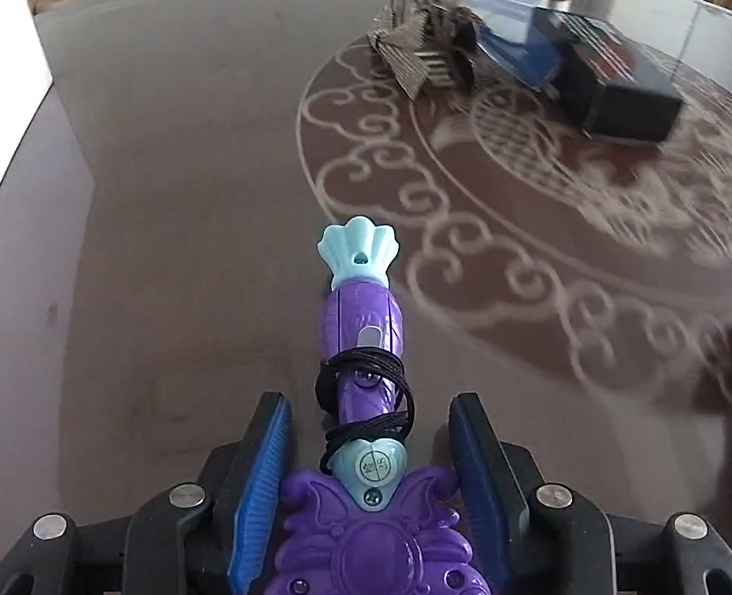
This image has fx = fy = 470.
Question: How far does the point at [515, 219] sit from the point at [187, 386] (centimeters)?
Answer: 13 cm

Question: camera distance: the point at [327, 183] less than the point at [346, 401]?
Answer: no

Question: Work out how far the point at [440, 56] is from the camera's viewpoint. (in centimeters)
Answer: 21 cm

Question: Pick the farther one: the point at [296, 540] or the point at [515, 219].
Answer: the point at [515, 219]

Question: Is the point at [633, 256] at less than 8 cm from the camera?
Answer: no

